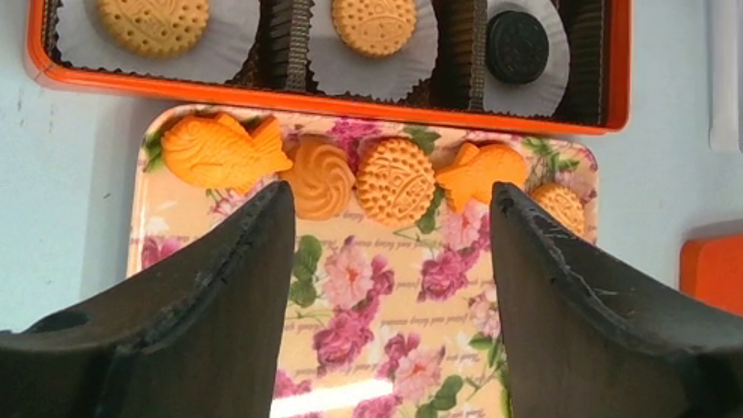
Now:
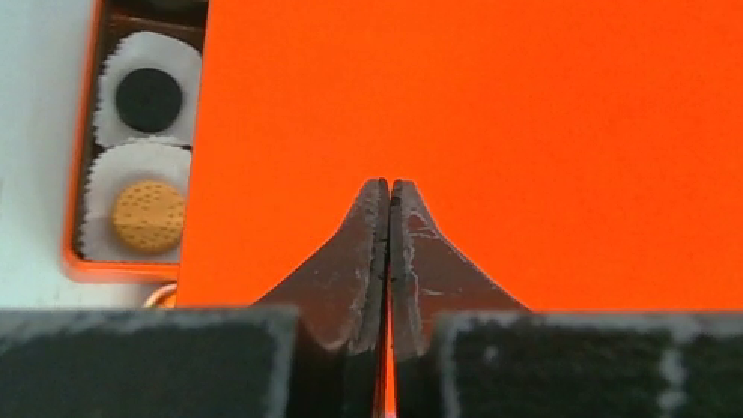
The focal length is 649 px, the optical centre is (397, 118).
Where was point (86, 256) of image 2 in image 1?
[63, 55]
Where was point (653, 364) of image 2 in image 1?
on the gripper
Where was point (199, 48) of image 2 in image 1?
out of view
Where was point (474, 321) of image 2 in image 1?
on the gripper
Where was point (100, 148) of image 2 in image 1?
out of view
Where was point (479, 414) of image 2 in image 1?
on the gripper
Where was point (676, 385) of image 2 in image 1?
on the gripper
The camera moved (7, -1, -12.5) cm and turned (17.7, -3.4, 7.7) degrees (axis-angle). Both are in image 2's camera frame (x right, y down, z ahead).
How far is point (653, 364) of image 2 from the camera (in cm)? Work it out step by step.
Match in image 1: it moves with the camera, so can't triangulate
Depth by eye ≈ 3.2 cm
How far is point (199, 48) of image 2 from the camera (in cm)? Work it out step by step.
Match in image 1: out of view, so can't triangulate
Depth by eye ≈ 48.4 cm
